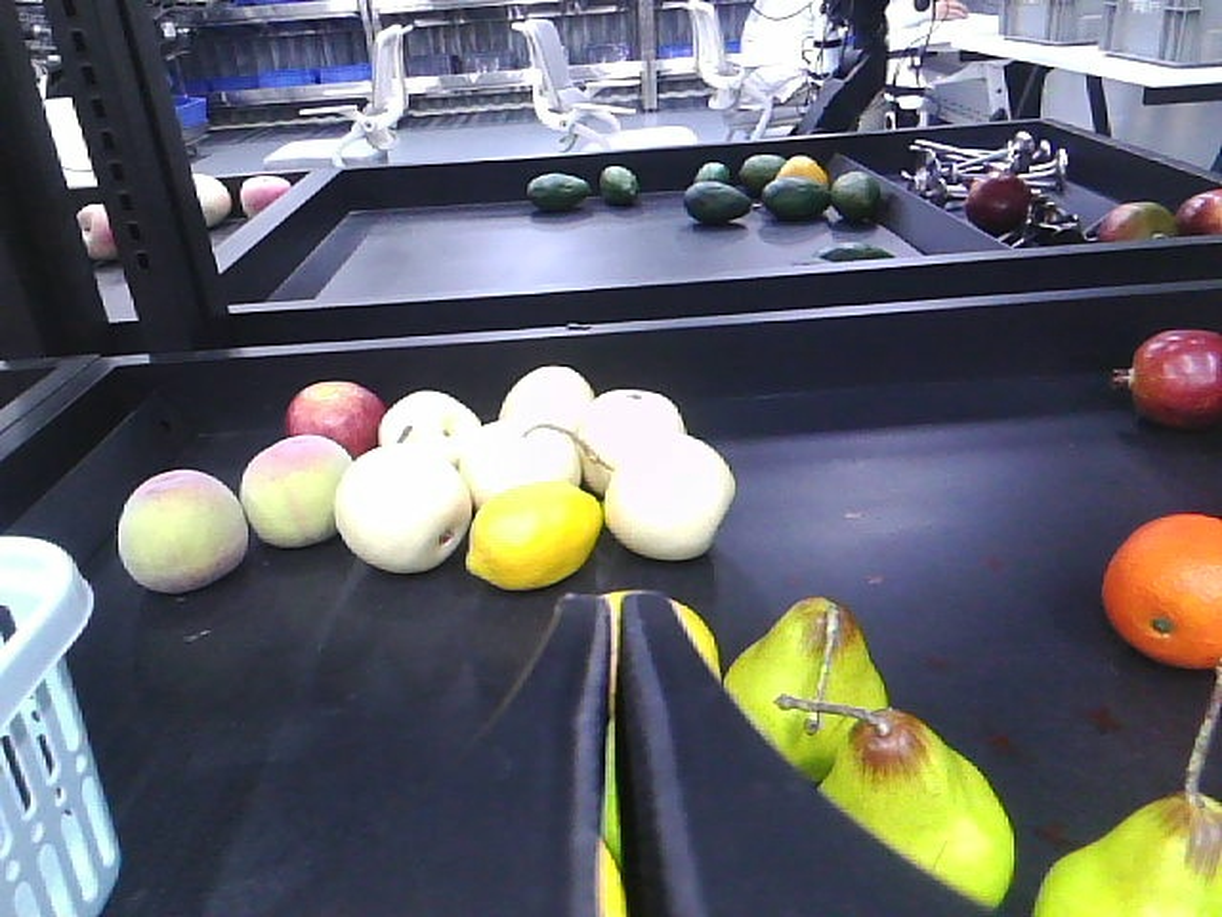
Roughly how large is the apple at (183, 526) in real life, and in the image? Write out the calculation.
Actual size ≈ 7.8 cm
Opposite edges: (183, 470), (183, 591)
Size in pixels = 591 - 470 = 121 px
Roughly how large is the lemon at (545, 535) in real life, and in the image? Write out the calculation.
Actual size ≈ 7.9 cm
Opposite edges: (470, 535), (596, 535)
Size in pixels = 596 - 470 = 126 px
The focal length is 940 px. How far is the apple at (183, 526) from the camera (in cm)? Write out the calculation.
Depth = focal length * actual size / size in pixels = 940 * 7.8 / 121 = 60.6 cm
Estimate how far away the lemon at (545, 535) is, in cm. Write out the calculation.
Depth = focal length * actual size / size in pixels = 940 * 7.9 / 126 = 58.9 cm
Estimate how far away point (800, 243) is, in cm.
127.2
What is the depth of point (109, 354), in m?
0.931
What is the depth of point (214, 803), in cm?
46.3
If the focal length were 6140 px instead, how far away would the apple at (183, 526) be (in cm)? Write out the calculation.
Depth = focal length * actual size / size in pixels = 6140 * 7.8 / 121 = 395.8 cm
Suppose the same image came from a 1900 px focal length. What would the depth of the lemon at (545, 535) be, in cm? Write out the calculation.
Depth = focal length * actual size / size in pixels = 1900 * 7.9 / 126 = 119.1 cm
